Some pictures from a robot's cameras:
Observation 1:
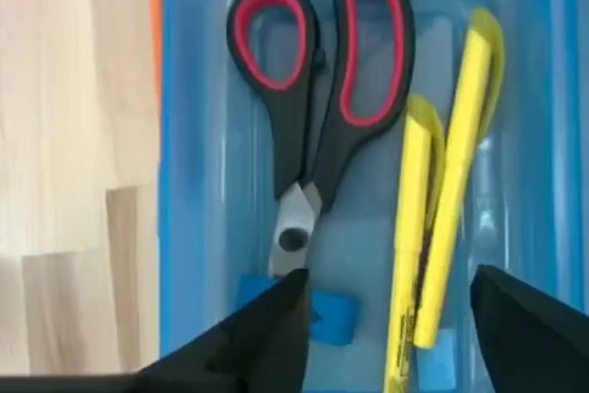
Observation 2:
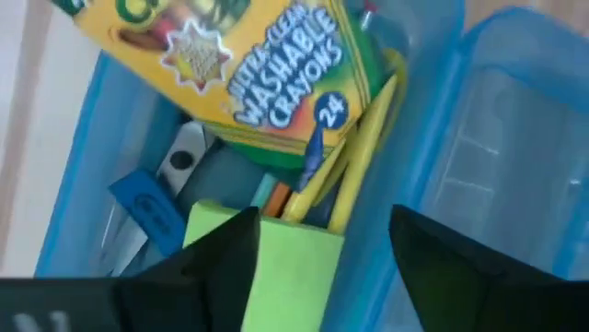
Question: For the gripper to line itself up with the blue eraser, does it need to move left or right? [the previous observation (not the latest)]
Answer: right

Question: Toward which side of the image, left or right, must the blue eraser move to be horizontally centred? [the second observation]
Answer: right

